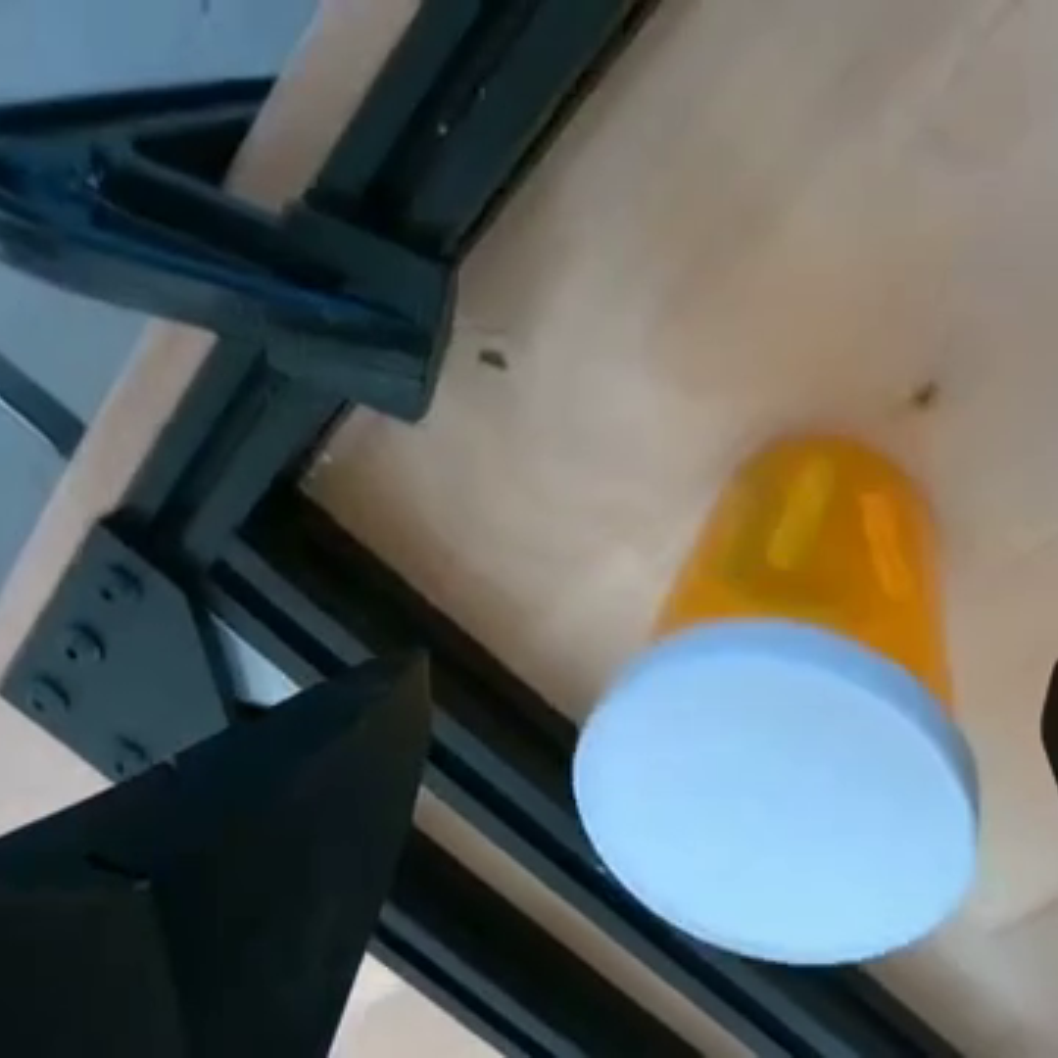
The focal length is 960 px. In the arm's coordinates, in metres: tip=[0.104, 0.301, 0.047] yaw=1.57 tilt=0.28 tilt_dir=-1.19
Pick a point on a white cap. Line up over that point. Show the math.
White cap: pixel (774, 759)
Spot straight below the gripper: (743, 703)
Offset right in the image ~ 0.005 m
Offset up in the image ~ 0.000 m
Image right, in the arm's axes = (cos(yaw), sin(yaw)) = (cos(1.57), sin(1.57)) = (0.001, 1.000)
Image up, in the arm's axes = (-sin(yaw), cos(yaw)) = (-1.000, 0.001)
Move = offset right * image right + offset up * image up = 0.005 * (0.001, 1.000) + 0.000 * (-1.000, 0.001) = (0.000, 0.005) m
Target = tip + move = (0.104, 0.301) + (0.000, 0.005) = (0.104, 0.306) m
Length of the move = sqrt(0.000**2 + 0.005**2) = 0.005 m
Already lined up (within 0.02 m)? 0.005 < 0.02, so yes
